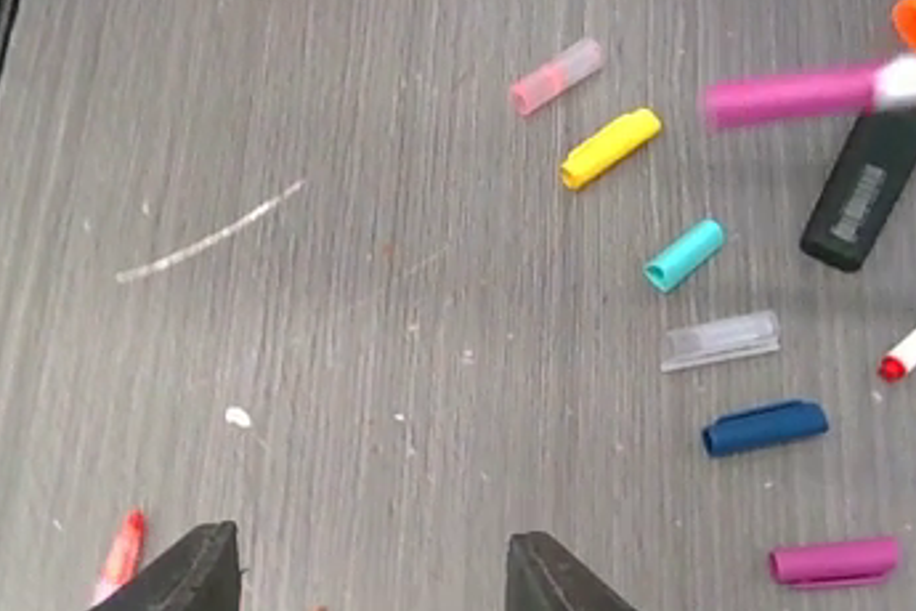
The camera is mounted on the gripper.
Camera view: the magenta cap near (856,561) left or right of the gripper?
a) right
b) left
a
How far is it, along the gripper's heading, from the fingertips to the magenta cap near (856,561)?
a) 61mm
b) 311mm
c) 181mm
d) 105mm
d
